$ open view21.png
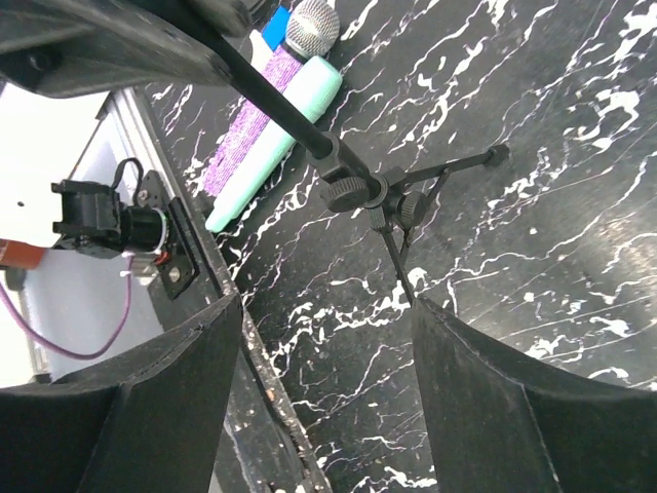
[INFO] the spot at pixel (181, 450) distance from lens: 88mm
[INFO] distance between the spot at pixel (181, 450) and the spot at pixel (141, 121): 675mm
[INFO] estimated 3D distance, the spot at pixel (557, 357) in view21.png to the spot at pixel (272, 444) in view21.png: 303mm
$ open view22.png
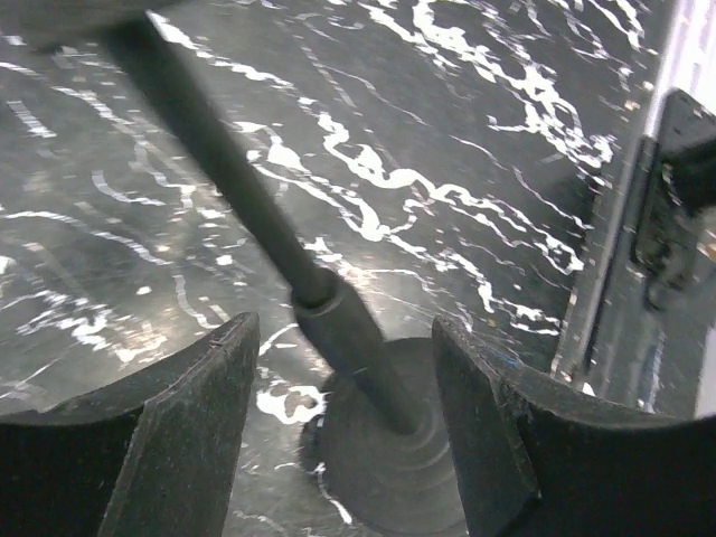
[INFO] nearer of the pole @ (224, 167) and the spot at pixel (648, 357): the pole @ (224, 167)
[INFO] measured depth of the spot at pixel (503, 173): 352mm
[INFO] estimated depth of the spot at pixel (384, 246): 307mm
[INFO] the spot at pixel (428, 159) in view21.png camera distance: 351mm
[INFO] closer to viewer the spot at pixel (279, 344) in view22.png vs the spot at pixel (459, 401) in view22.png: the spot at pixel (459, 401) in view22.png
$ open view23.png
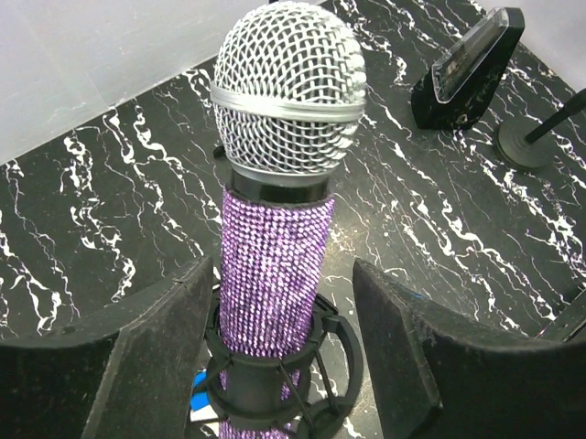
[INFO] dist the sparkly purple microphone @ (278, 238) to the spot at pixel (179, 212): 469mm
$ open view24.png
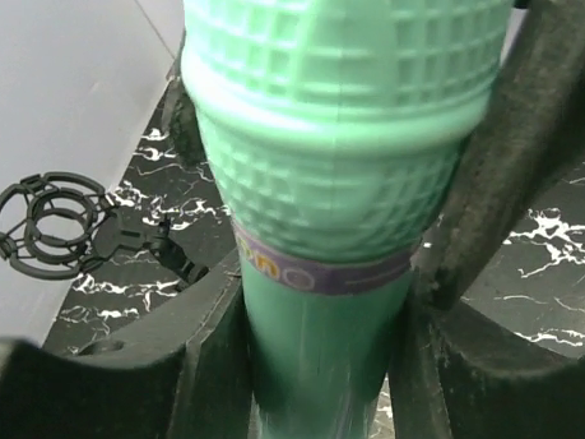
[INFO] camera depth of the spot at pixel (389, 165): 63mm
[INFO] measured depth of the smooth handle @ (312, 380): 102mm
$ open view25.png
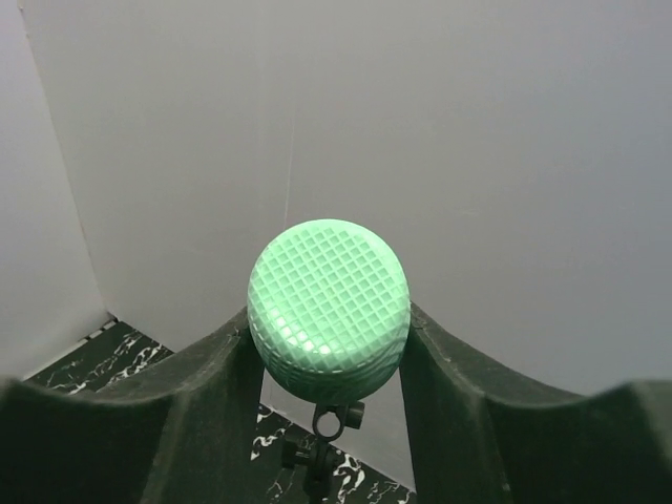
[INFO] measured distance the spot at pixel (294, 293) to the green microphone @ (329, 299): 10mm
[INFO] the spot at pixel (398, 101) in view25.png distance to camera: 364mm
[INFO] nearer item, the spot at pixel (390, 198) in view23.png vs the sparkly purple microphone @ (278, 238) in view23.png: the sparkly purple microphone @ (278, 238) in view23.png
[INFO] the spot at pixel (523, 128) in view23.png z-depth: 637mm
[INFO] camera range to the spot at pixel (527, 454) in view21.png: 63mm
